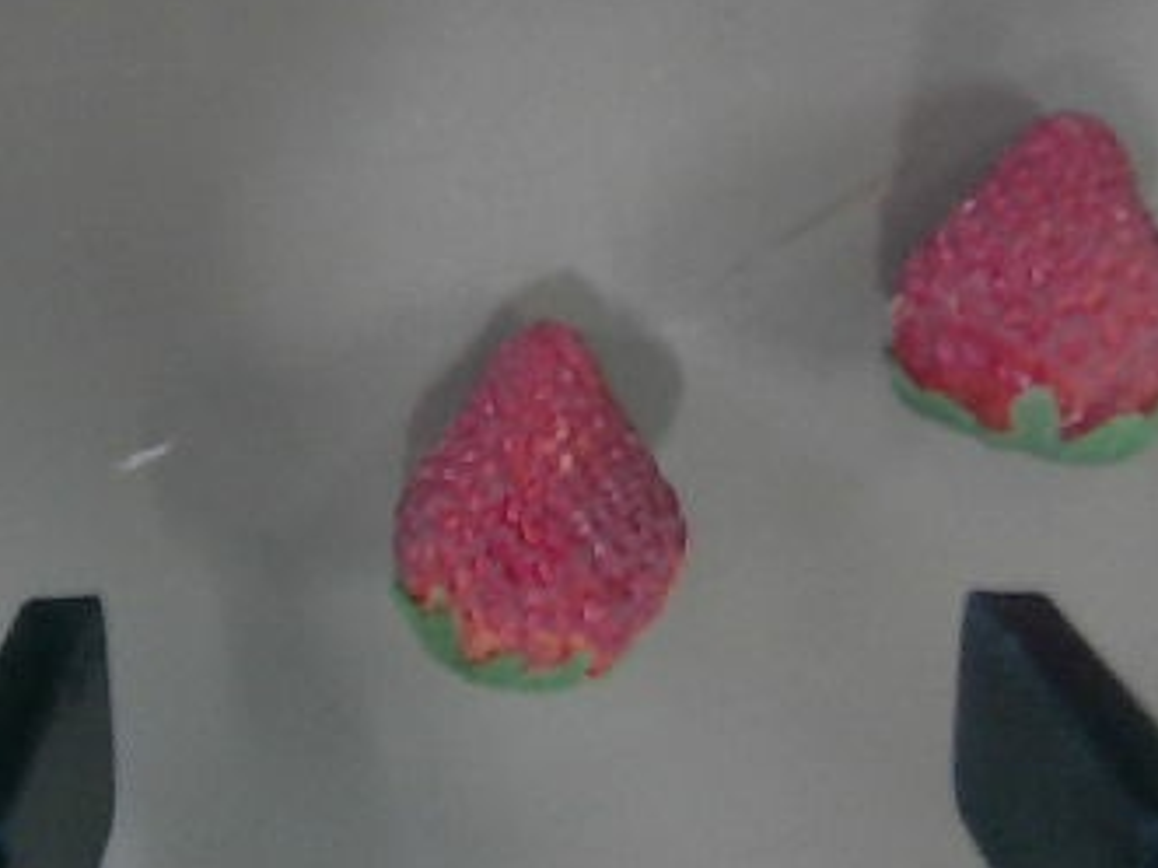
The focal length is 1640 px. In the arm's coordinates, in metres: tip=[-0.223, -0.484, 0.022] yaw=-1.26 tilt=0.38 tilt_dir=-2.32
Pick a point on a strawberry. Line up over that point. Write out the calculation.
Strawberry: pixel (1044, 309)
Going straight down, the gripper lands at: (515, 601)
Error right in the image ~ 0.054 m
Error up in the image ~ 0.025 m
Image right, in the arm's axes = (cos(yaw), sin(yaw)) = (cos(-1.26), sin(-1.26)) = (0.306, -0.952)
Image up, in the arm's axes = (-sin(yaw), cos(yaw)) = (0.952, 0.306)
Move = error right * image right + error up * image up = 0.054 * (0.306, -0.952) + 0.025 * (0.952, 0.306) = (0.040, -0.044) m
Target = tip + move = (-0.223, -0.484) + (0.040, -0.044) = (-0.183, -0.528) m
Distance to move = sqrt(0.040**2 + (-0.044)**2) = 0.059 m
Lined up already (within 0.02 m)? 0.059 >= 0.02, so no
